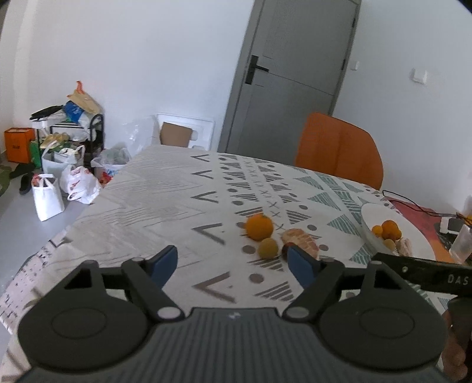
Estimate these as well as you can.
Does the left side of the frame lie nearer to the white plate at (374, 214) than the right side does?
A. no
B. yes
A.
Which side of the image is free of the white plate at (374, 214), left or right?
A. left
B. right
A.
